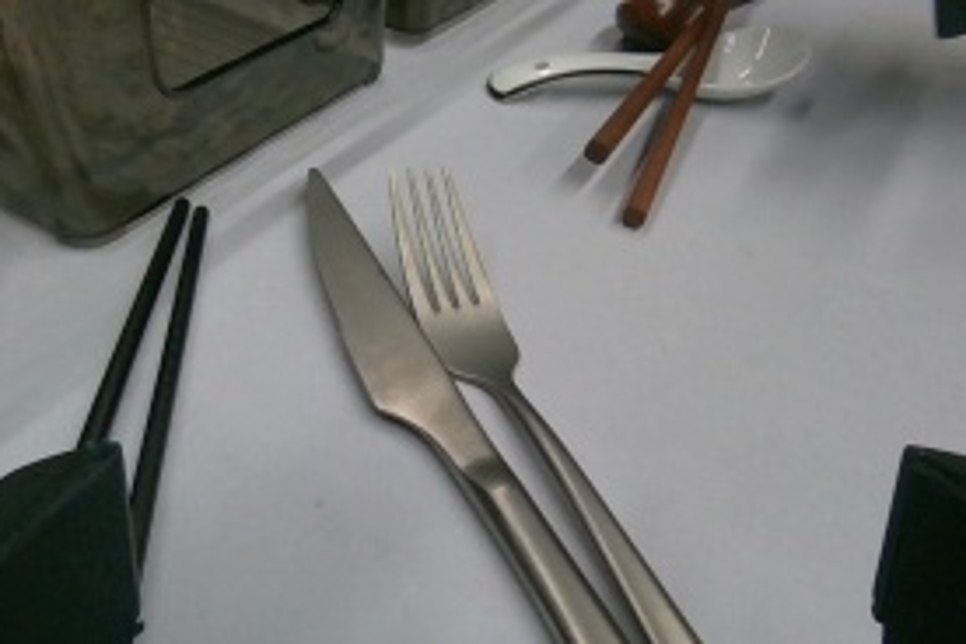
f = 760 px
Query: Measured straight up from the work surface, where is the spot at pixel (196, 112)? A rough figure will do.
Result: It's 1 in up.
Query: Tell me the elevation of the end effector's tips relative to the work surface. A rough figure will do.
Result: The drop is 2 in.
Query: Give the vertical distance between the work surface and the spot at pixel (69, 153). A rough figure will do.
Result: It's 1 in up.
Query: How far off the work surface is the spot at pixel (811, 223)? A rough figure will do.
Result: It's 0 in up.
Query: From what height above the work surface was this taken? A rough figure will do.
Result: The camera is at 5 in.
